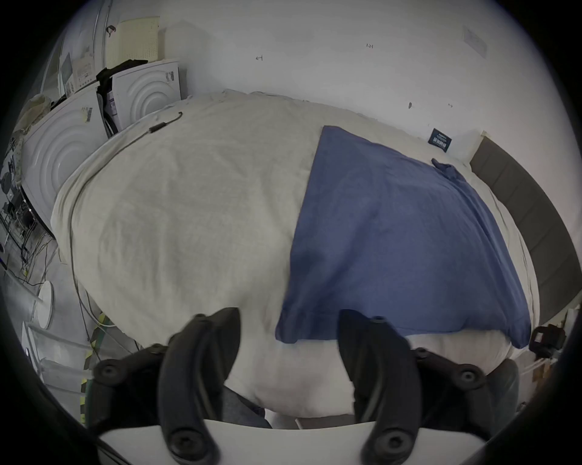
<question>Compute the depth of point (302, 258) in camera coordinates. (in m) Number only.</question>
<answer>0.180</answer>
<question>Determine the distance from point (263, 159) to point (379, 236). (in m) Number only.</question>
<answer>0.228</answer>
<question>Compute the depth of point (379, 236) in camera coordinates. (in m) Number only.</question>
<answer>0.213</answer>
